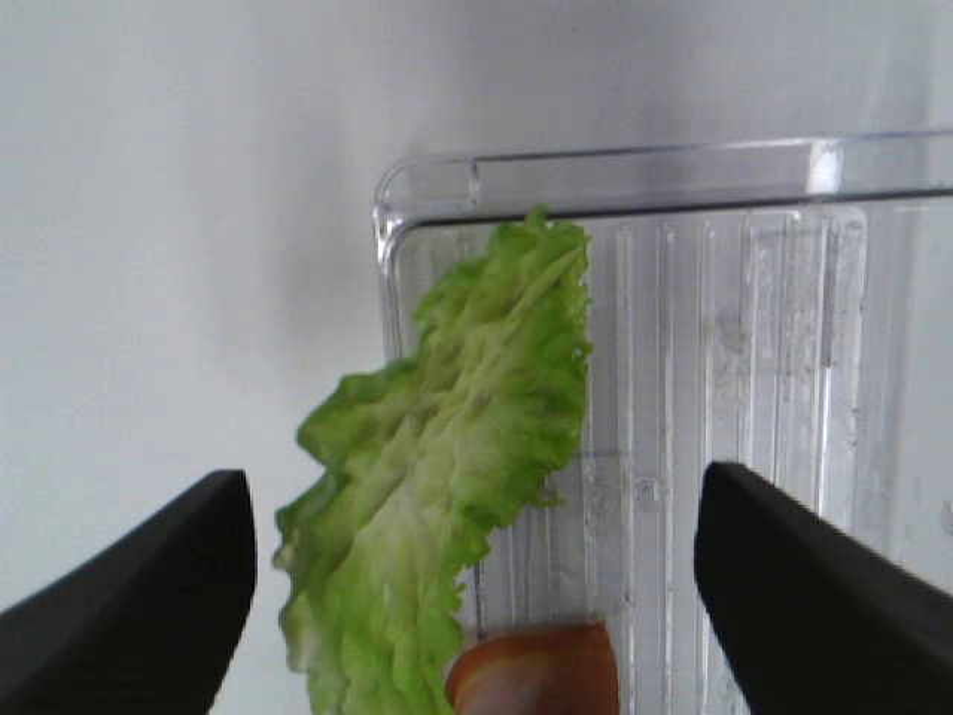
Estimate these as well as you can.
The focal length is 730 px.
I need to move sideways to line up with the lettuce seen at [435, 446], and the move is 0.8 cm left.
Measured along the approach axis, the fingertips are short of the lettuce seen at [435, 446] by 3.6 cm.
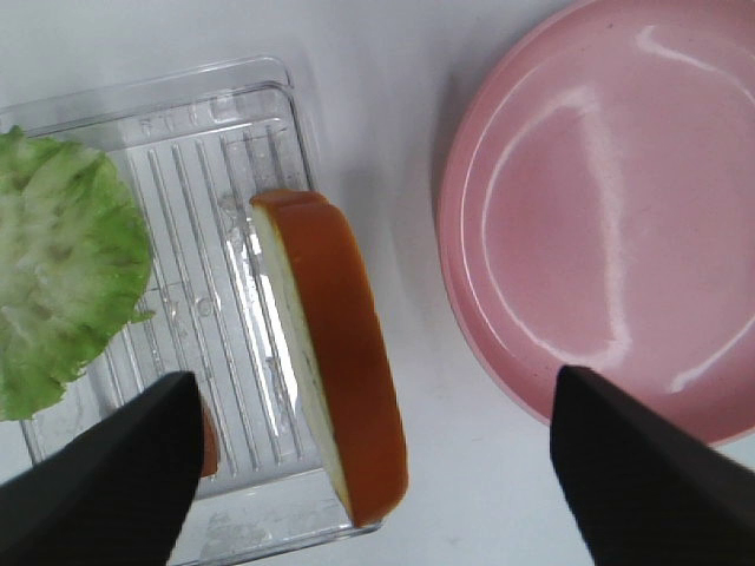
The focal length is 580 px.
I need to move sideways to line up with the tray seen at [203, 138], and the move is 7.7 cm left.
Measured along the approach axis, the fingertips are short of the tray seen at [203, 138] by 17.2 cm.
